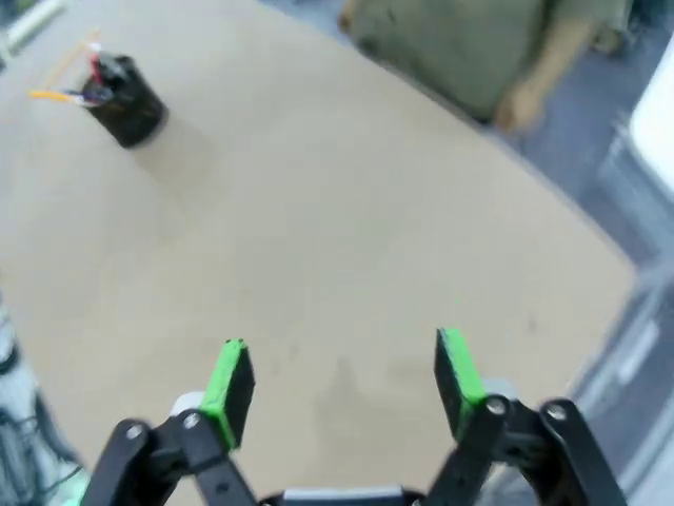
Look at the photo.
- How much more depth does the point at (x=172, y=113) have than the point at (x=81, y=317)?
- About 6.6 centimetres
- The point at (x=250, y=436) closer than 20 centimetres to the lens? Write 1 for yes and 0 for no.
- 0
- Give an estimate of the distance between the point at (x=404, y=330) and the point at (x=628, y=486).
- About 150.5 centimetres
